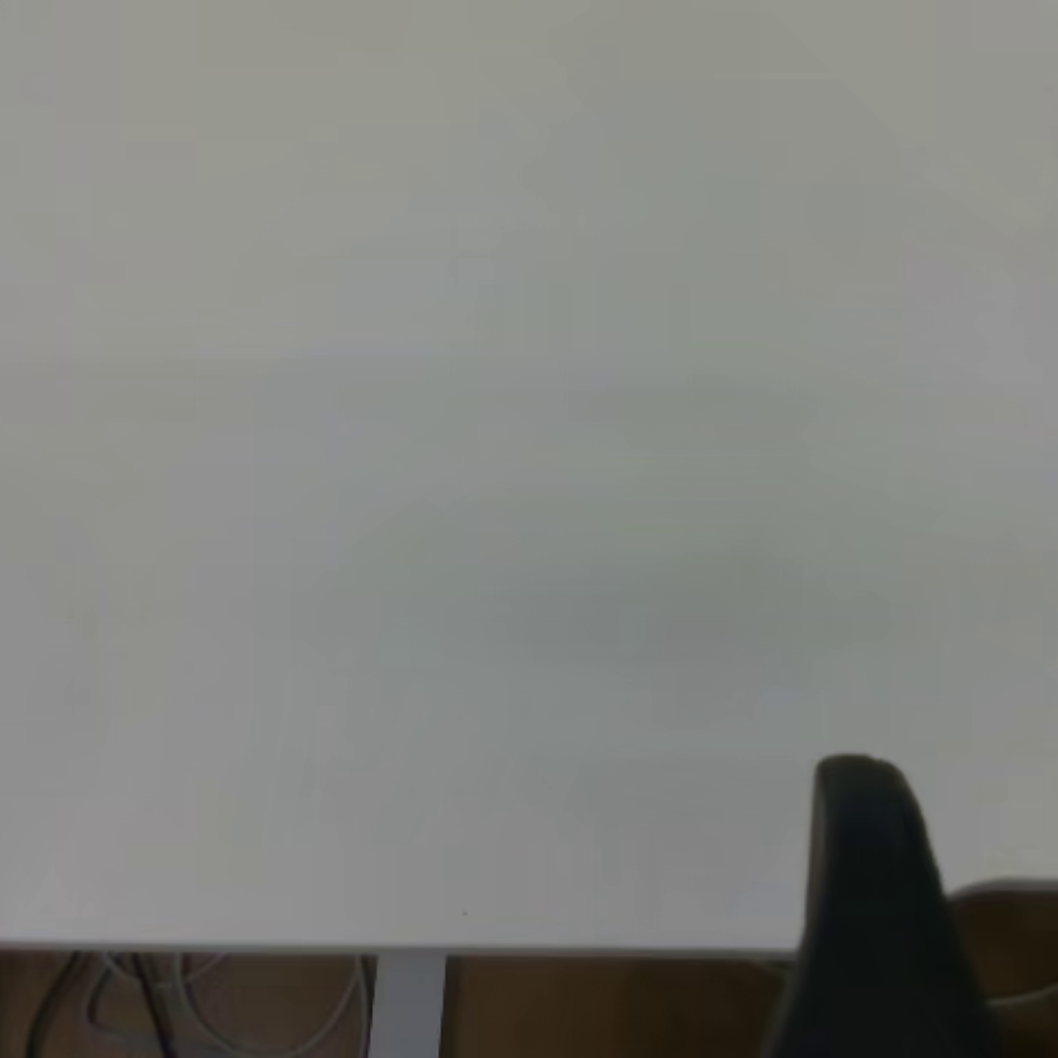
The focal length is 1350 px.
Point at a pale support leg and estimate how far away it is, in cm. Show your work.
Pixel: (415, 1023)
Edges: (375, 1002), (441, 1008)
Apparent size = sqrt((441 - 375)**2 + (1008 - 1002)**2) = 66 px
Actual size ~ 6.0 cm
Distance = focal length * actual size / apparent size = 1350 * 6.0 / 66 = 122.7 cm
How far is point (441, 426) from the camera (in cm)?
53.4
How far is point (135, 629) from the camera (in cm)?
49.8
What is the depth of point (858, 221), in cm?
57.6
